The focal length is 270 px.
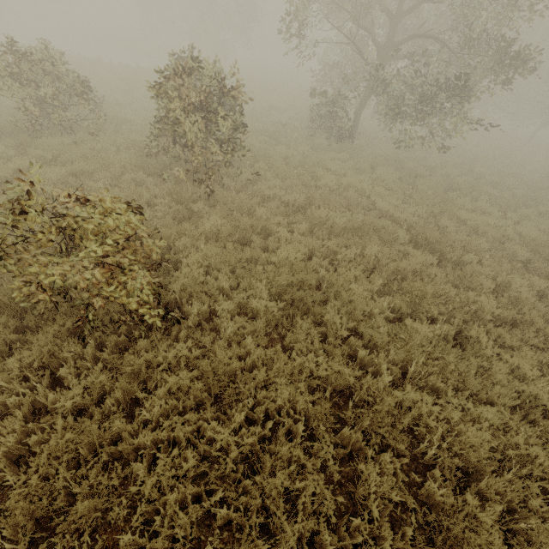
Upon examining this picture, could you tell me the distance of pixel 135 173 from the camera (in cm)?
753

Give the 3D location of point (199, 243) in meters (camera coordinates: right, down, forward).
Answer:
(-1.57, -0.65, 5.74)

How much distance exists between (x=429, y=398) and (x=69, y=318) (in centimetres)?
499

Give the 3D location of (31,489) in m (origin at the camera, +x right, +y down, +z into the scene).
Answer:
(-2.13, 1.88, 2.40)

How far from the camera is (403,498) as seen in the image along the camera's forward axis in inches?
119

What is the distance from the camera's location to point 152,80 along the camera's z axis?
59.3 ft

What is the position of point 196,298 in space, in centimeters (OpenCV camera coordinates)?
(-129, 39, 451)

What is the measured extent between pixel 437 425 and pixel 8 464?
478cm

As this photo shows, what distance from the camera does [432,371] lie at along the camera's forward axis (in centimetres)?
428

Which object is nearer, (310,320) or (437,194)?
(310,320)

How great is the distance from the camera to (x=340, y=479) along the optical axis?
10.8 feet

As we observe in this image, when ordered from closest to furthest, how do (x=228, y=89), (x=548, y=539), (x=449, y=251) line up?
(x=548, y=539) → (x=228, y=89) → (x=449, y=251)

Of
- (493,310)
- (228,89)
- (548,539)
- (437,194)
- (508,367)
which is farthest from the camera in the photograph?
(437,194)

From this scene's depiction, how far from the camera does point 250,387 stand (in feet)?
12.4

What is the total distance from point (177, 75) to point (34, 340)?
625 centimetres

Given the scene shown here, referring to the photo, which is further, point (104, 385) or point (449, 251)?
point (449, 251)

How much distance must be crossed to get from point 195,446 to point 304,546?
4.97 feet

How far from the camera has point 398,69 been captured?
35.2 feet

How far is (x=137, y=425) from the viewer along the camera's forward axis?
3.23m

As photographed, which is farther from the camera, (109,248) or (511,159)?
(511,159)

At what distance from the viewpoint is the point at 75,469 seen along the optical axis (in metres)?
2.91

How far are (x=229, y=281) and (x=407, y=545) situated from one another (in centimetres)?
421
